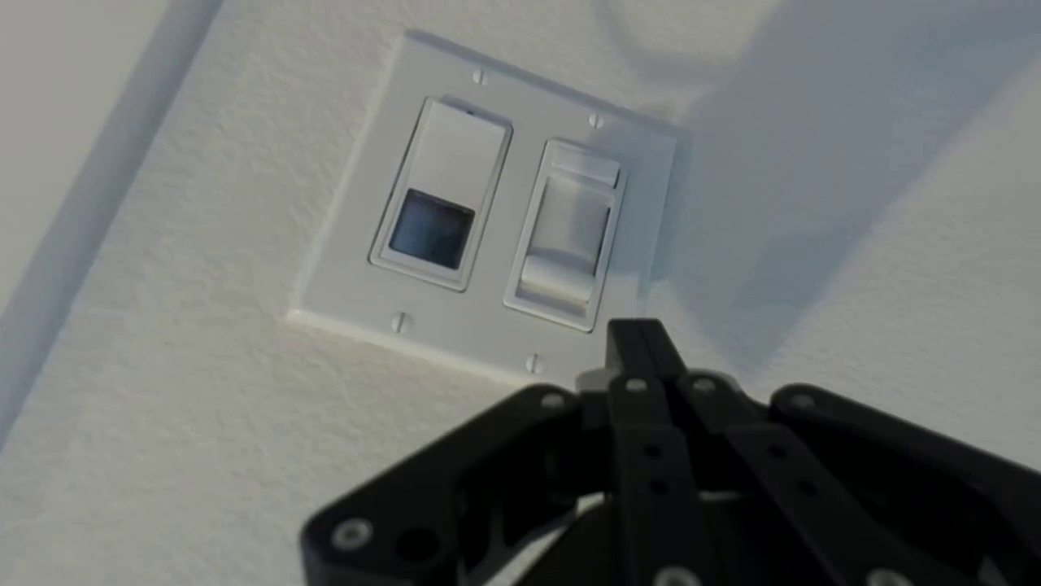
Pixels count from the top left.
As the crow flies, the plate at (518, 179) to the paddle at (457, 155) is 23 millimeters.
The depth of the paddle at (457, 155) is 212 millimeters.
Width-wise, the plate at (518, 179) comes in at 114 millimeters.
